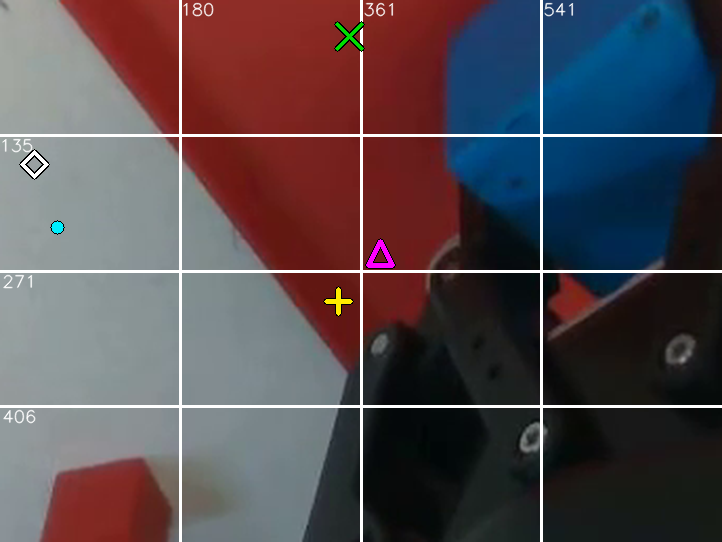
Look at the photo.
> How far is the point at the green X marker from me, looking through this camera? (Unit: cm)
approx. 31.0 cm
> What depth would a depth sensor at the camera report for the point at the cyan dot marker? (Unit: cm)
approx. 35.0 cm
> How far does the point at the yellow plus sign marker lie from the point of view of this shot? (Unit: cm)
approx. 35.9 cm
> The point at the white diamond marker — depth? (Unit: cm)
approx. 33.7 cm
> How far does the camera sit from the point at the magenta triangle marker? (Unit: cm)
approx. 35.2 cm
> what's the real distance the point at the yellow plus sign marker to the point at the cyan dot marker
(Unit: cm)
approx. 7.8 cm
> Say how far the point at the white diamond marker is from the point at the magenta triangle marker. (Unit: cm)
approx. 9.4 cm
